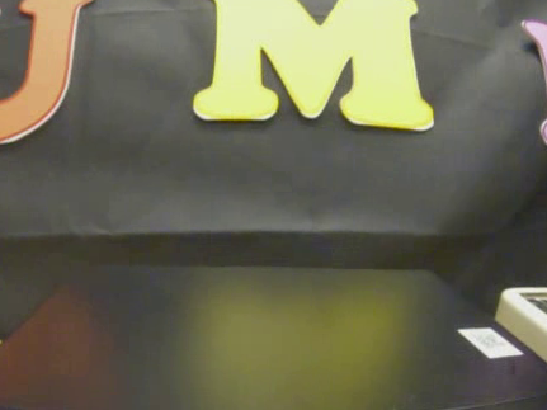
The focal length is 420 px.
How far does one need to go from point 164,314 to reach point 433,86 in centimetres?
57.1

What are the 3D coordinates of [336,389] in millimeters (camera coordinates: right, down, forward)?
(30, 91, 164)

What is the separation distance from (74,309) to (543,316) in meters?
0.401

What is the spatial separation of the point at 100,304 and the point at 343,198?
0.389 m

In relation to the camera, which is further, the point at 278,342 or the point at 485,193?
the point at 485,193

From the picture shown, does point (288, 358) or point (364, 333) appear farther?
point (364, 333)

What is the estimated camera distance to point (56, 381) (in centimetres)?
15.3

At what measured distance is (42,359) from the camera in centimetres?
17.1

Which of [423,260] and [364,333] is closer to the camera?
[364,333]

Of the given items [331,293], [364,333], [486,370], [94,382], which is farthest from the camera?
[331,293]

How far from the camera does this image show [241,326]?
22.5 centimetres

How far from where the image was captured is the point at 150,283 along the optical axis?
0.957ft

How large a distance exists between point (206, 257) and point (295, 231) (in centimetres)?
12.4

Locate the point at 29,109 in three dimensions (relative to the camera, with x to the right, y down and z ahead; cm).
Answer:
(-33.8, -17.9, 51.5)

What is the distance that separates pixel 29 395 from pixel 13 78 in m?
0.569

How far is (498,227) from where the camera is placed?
1.976 ft

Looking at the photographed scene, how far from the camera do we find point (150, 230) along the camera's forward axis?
1.737 feet

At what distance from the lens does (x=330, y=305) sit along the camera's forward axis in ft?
0.868

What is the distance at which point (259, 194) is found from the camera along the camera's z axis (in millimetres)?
554

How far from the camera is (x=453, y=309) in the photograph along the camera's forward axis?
0.265 m

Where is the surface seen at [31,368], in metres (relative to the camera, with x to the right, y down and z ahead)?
(-0.118, 0.085, 0.161)

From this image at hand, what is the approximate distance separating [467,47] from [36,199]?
73.1 centimetres

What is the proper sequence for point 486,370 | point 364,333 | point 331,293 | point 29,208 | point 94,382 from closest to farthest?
point 94,382
point 486,370
point 364,333
point 331,293
point 29,208
